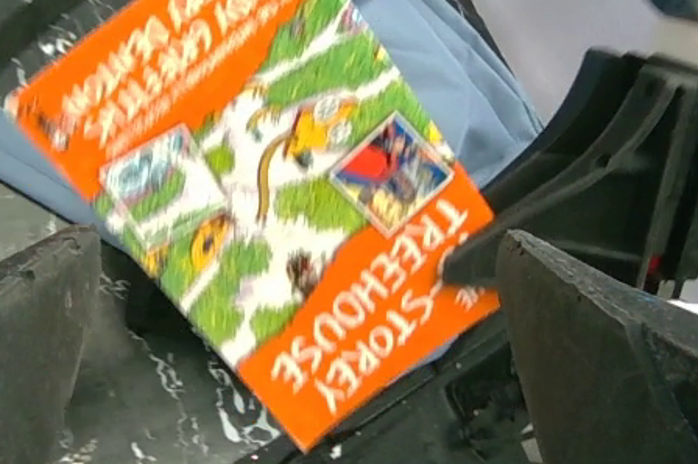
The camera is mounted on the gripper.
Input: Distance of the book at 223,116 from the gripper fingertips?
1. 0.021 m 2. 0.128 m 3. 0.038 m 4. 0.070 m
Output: 2
